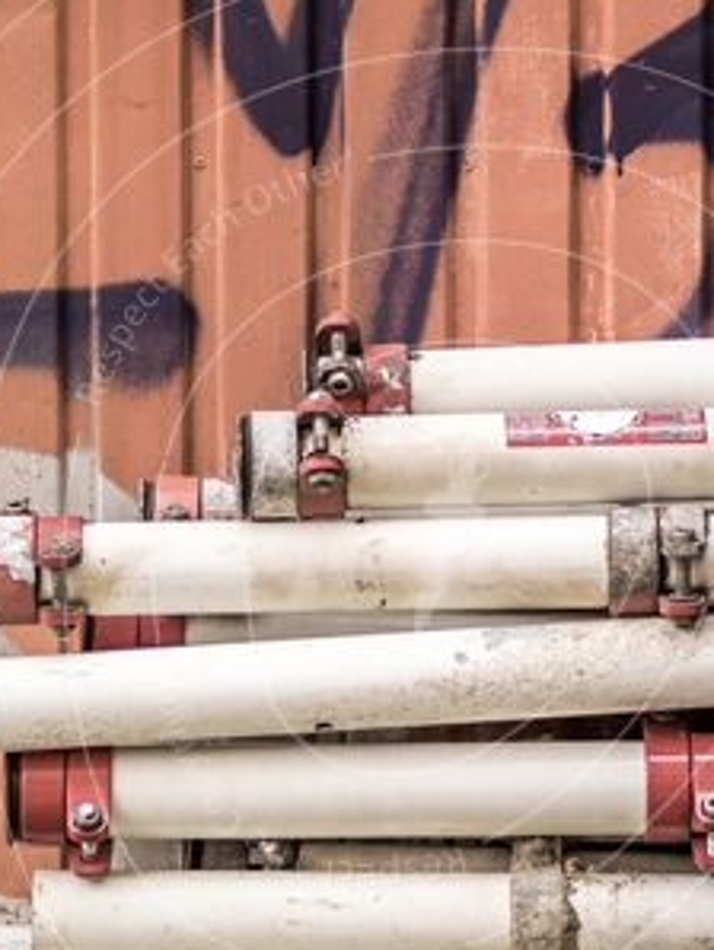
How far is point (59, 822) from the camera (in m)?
4.09
